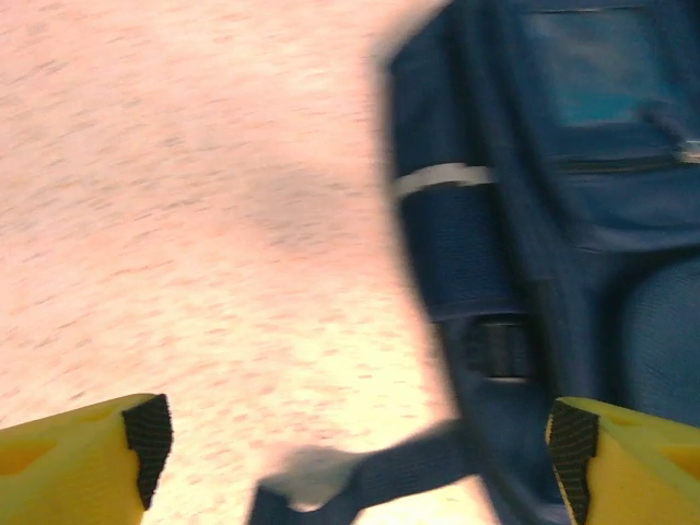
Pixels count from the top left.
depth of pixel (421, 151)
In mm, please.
245

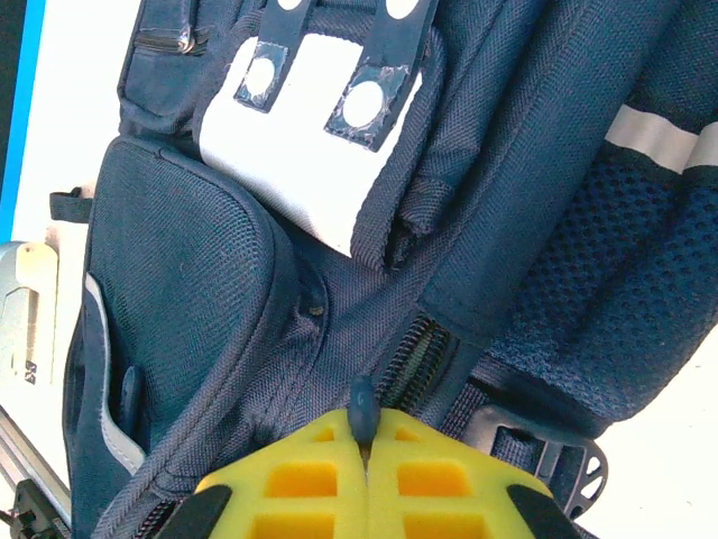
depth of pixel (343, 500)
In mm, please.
60

